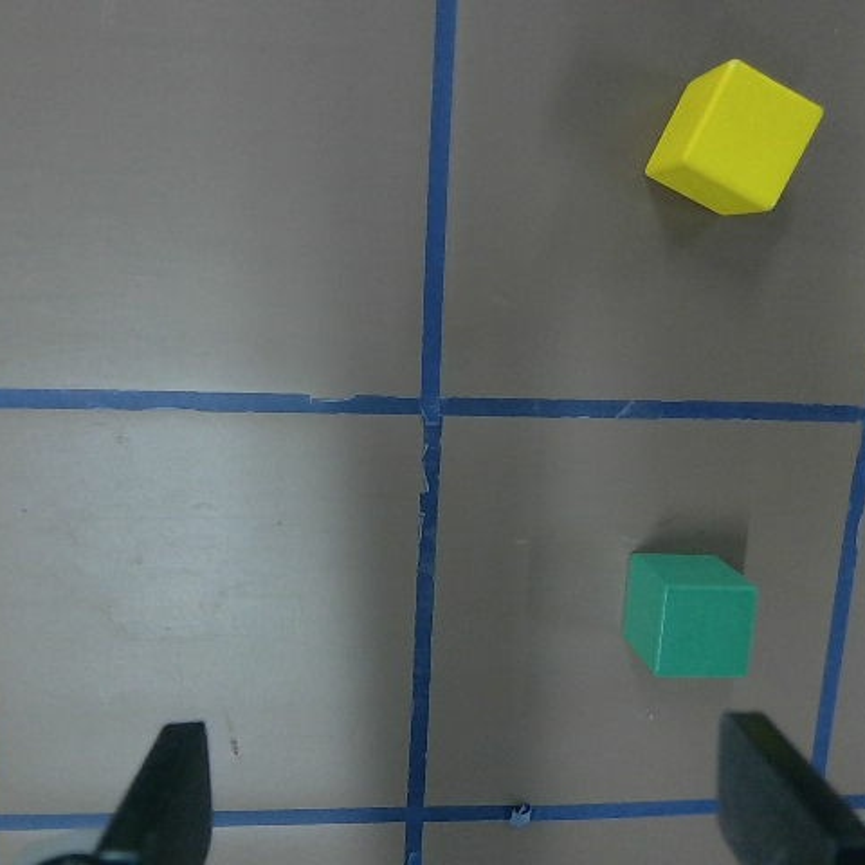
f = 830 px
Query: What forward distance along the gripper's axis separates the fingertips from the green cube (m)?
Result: 0.251 m
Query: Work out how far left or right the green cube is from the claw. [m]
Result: right 0.136 m
